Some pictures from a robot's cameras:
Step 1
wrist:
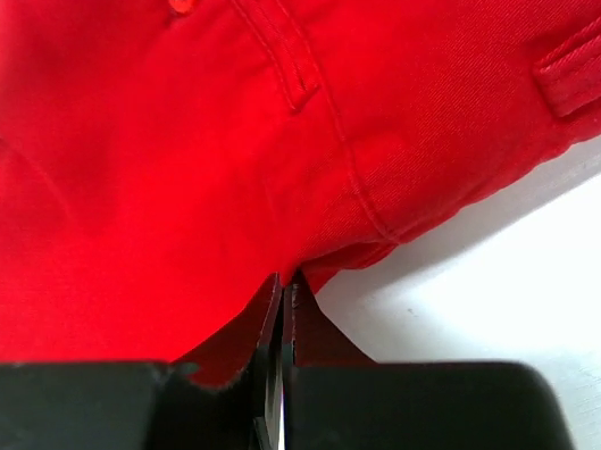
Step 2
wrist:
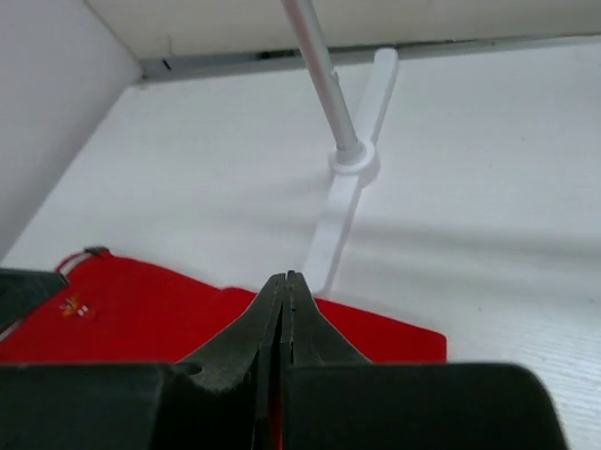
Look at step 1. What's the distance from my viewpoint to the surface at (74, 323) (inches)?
~7.8 inches

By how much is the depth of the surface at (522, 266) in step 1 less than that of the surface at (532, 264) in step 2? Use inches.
10.0 inches

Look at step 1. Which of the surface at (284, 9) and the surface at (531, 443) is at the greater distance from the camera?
The surface at (284, 9)

